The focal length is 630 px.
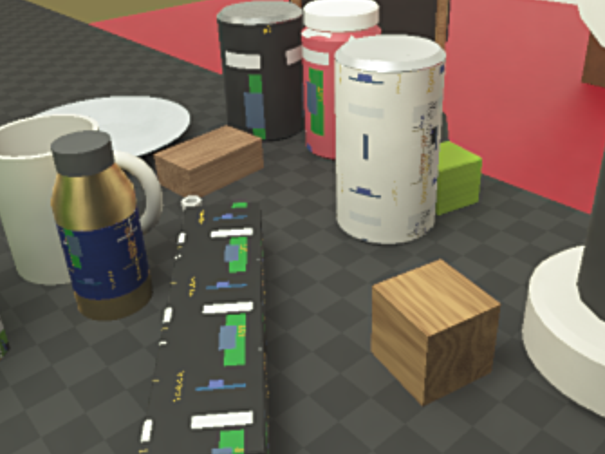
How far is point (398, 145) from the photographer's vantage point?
0.37m

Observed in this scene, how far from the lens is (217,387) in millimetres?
260

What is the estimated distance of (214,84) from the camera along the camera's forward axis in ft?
2.29

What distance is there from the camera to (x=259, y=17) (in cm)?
50.0

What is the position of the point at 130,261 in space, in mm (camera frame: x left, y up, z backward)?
(94, -18, -345)

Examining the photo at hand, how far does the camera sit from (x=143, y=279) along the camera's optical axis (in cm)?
35.8

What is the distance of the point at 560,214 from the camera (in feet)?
1.42

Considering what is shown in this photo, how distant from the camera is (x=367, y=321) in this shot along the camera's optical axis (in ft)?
1.14

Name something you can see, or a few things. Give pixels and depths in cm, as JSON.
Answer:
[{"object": "block", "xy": [208, 161], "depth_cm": 46.6}, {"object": "cube", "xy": [434, 330], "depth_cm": 27.6}]

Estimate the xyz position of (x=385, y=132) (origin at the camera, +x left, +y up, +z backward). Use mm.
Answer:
(-48, 55, -362)

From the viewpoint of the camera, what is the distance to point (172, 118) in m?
0.58
